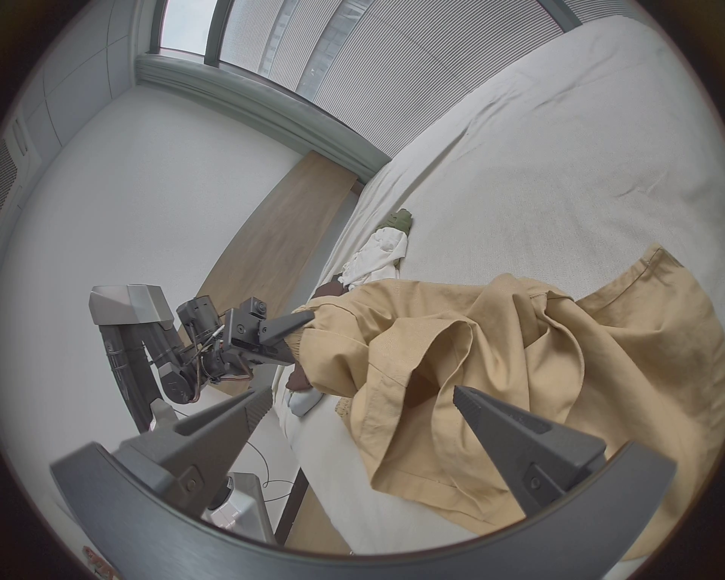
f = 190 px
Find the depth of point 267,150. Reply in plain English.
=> The range from the camera to point 267,150 is 1076 mm.
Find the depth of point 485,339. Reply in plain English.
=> From the look of it, point 485,339 is 120 mm from the camera.
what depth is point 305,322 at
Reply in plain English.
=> Point 305,322 sits 208 mm from the camera.
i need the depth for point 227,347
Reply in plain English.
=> From the viewpoint of this photo, point 227,347 is 182 mm away.
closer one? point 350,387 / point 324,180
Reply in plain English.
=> In the comparison between point 350,387 and point 324,180, the closer to the camera is point 350,387.
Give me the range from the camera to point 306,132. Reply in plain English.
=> In camera coordinates, point 306,132 has a depth of 1005 mm.
